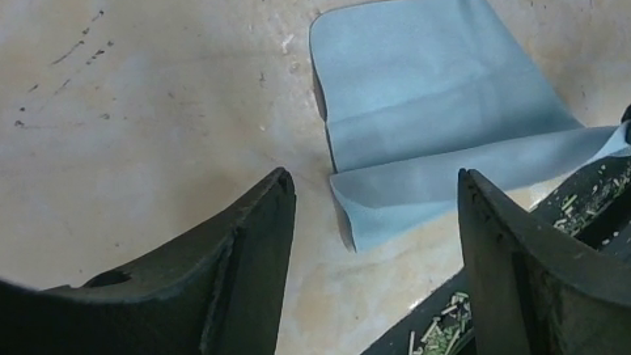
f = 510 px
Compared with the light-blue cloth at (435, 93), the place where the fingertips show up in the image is lower.
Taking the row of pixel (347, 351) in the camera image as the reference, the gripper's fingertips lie above it.
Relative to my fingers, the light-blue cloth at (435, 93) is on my right.
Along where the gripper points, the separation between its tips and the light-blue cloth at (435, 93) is 58mm.
